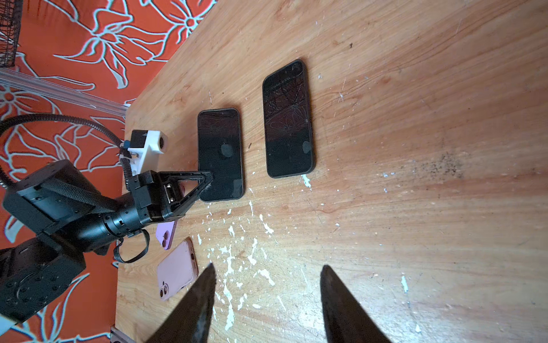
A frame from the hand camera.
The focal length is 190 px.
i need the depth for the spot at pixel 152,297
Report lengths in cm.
47.4 centimeters

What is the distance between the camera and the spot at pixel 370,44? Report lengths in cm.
22.0 centimeters

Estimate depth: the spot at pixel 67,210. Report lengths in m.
0.242 meters

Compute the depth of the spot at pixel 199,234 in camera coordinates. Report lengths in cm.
38.2 centimeters

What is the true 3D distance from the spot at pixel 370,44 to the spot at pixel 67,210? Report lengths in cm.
41.4 centimeters

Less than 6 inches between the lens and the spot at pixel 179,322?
yep

